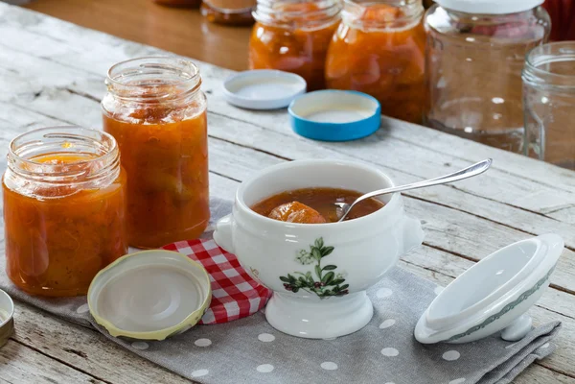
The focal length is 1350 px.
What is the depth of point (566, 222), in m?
1.004
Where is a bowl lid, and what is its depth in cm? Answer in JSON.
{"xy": [493, 294], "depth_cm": 82.3}
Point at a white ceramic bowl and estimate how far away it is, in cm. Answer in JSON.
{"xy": [317, 249], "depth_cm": 81.7}
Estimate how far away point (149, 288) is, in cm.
89.9
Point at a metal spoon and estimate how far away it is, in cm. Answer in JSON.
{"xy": [416, 185], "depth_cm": 86.6}
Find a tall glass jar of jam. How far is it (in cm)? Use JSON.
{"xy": [161, 146], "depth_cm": 94.2}
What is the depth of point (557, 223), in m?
1.004
